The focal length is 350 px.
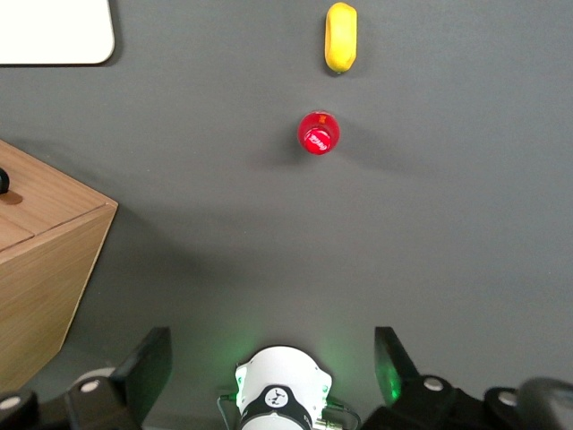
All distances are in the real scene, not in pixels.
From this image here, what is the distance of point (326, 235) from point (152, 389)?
0.472 meters

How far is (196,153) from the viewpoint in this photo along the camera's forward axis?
1.807 feet

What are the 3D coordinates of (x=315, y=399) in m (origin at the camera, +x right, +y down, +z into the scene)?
(0.044, 0.329, 0.613)

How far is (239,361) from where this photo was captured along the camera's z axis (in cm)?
68.0

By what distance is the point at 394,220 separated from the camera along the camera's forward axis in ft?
1.852

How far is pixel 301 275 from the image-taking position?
60.9 centimetres

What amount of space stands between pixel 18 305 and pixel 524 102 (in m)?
0.749

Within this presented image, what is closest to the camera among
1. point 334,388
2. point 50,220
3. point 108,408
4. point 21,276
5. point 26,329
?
point 108,408

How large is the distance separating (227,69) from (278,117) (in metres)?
0.102

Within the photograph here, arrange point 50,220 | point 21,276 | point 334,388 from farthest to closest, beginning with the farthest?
point 334,388, point 50,220, point 21,276

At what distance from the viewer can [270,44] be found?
19.36 inches

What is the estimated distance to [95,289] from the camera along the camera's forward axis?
0.649 metres

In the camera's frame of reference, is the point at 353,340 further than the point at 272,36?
Yes

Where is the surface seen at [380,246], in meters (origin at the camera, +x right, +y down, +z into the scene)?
(0.152, 0.053, 0.581)

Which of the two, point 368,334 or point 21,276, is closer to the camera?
point 21,276

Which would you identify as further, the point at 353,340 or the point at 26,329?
the point at 353,340

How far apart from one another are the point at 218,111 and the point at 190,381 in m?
0.539

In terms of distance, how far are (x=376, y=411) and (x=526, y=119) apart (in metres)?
0.565

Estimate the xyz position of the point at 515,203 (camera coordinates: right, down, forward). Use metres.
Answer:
(0.355, -0.018, 0.541)

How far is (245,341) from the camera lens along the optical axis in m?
0.663

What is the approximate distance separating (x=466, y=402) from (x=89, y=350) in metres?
0.788

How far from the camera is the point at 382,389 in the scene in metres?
0.122

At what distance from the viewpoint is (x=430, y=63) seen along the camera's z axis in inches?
19.10
